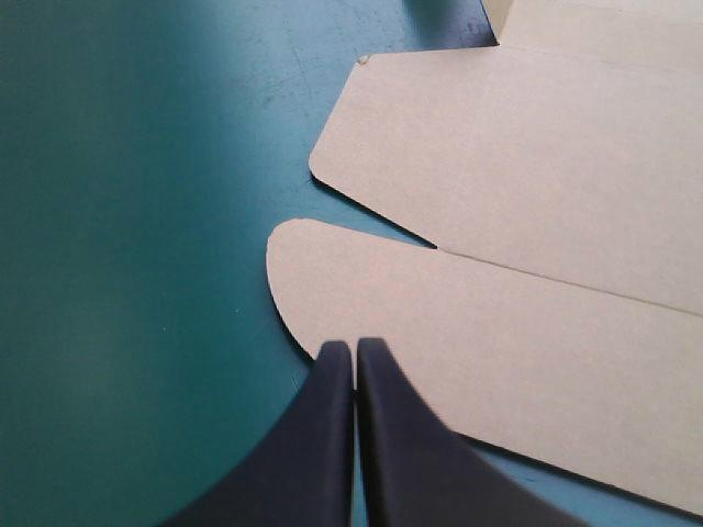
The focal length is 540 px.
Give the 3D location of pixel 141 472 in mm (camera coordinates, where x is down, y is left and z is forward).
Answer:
(105, 92, 245)

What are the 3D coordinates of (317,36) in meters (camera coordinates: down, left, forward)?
(-0.160, 0.023, 0.436)

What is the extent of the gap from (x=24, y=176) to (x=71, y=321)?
0.121 m

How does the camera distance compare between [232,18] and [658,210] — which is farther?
[232,18]

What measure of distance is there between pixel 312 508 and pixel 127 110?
379 millimetres

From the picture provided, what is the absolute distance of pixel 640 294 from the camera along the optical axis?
29.3 cm

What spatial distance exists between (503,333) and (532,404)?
38mm

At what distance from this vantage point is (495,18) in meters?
0.430

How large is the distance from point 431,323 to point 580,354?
0.245 feet

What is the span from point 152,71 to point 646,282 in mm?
362

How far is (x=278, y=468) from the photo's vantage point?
0.233 feet

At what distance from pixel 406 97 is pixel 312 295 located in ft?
0.577

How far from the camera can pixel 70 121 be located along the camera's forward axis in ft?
1.255

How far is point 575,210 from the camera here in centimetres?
32.8

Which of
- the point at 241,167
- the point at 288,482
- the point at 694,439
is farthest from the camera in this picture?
the point at 241,167

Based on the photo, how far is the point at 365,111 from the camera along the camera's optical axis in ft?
1.262

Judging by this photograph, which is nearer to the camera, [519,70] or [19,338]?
[19,338]

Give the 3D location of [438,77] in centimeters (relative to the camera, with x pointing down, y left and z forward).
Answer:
(-11.8, -6.8, 40.5)

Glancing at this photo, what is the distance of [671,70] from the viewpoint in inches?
15.59

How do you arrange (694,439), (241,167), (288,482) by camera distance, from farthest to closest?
(241,167), (694,439), (288,482)

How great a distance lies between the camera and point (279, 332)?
11.15 inches

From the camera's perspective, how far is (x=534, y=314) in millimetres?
288
